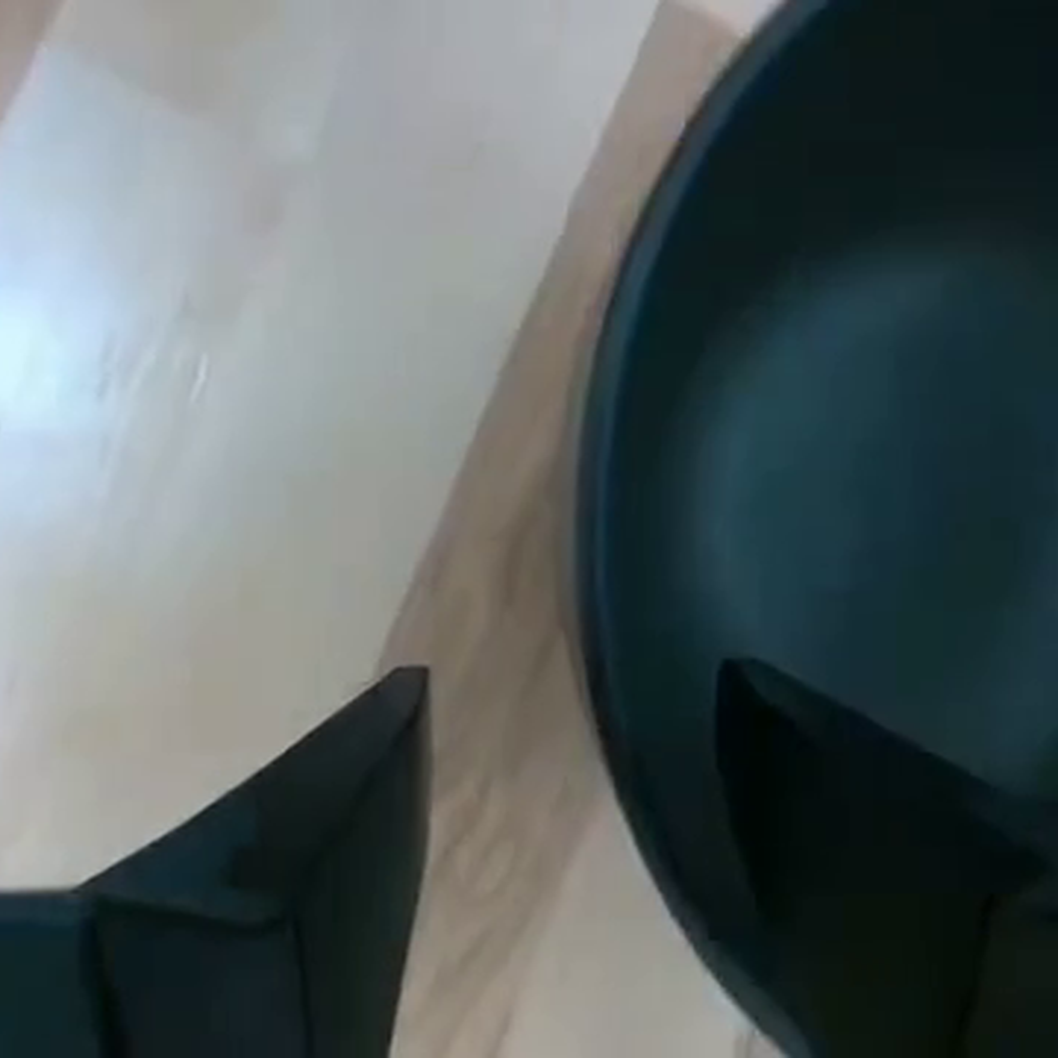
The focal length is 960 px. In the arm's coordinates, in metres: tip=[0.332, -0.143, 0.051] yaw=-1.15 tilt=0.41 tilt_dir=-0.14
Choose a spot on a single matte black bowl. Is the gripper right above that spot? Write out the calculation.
Single matte black bowl: pixel (1003, 504)
Going straight down, the gripper lands at: (469, 648)
Gap right in the image ≈ 0.081 m
Gap up in the image ≈ 0.024 m
Image right, in the arm's axes = (cos(yaw), sin(yaw)) = (cos(-1.15), sin(-1.15)) = (0.408, -0.913)
Image up, in the arm's axes = (-sin(yaw), cos(yaw)) = (0.913, 0.408)
Move = gap right × image right + gap up × image up = 0.081 × (0.408, -0.913) + 0.024 × (0.913, 0.408) = (0.055, -0.064) m
Goal = tip + move = (0.332, -0.143) + (0.055, -0.064) = (0.387, -0.207) m
Length of the move = √(0.055² + (-0.064)²) = 0.084 m
Lined up (within 0.02 m)? 0.084 ≥ 0.02, so no
